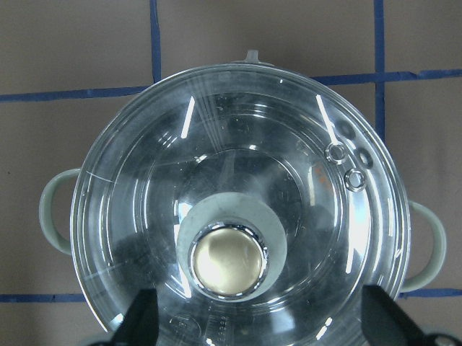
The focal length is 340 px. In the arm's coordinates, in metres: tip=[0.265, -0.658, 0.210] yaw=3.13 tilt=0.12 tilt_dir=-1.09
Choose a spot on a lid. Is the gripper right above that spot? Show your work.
Lid: at (271, 241)
Going straight down, the gripper lands at: (256, 285)
Error right in the picture ≈ 0.009 m
Error up in the picture ≈ 0.019 m
Picture right, in the arm's axes = (cos(yaw), sin(yaw)) = (cos(3.13), sin(3.13)) = (-1.000, 0.012)
Picture up, in the arm's axes = (-sin(yaw), cos(yaw)) = (-0.012, -1.000)
Move = error right · picture right + error up · picture up = 0.009 · (-1.000, 0.012) + 0.019 · (-0.012, -1.000) = (-0.009, -0.019) m
Target = tip + move = (0.265, -0.658) + (-0.009, -0.019) = (0.256, -0.677) m
Distance to move = √((-0.009)² + (-0.019)²) = 0.021 m
Lined up (within 0.02 m)? 0.021 ≥ 0.02, so no
